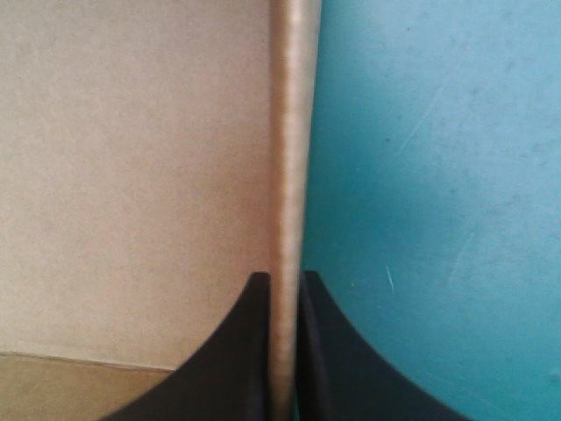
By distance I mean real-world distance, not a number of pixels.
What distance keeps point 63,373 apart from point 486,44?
22.4 cm

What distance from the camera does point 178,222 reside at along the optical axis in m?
0.18

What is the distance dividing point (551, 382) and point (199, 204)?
160mm

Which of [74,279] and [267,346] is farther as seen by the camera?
[74,279]

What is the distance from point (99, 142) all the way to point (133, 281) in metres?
0.06

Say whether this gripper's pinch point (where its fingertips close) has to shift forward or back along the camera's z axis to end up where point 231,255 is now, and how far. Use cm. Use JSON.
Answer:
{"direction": "forward", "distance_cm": 6.0}

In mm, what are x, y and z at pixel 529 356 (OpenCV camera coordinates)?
(100, 67, 175)

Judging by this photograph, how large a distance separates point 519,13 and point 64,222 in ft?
0.64

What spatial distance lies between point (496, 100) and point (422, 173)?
3.6 centimetres

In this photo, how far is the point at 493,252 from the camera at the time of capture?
0.17 metres

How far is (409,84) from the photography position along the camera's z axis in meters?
0.16

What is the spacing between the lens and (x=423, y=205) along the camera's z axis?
17.0 cm

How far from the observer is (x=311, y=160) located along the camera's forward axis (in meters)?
0.17

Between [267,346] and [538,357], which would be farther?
[538,357]

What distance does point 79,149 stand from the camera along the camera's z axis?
184 millimetres

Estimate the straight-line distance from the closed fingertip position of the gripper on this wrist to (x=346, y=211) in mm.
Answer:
64

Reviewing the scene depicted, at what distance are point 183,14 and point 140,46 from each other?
22mm

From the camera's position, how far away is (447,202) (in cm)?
16.8

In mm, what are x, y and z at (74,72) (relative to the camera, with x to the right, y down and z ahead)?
(-84, -48, 178)

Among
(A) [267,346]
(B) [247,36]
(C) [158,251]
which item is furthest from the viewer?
(C) [158,251]

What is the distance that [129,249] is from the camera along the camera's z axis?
189mm

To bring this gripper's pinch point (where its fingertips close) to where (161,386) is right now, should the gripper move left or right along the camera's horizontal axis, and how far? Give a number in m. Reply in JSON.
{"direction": "left", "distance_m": 0.020}

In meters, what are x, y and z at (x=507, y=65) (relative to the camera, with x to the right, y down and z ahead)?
(0.080, -0.044, 0.154)

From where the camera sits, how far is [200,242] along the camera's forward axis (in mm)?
184

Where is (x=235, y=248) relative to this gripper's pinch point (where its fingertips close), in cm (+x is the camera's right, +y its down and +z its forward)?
(-2.0, -0.8, 5.9)

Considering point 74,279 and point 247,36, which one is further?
point 74,279

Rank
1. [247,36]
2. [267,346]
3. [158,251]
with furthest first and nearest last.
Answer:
[158,251] > [247,36] > [267,346]
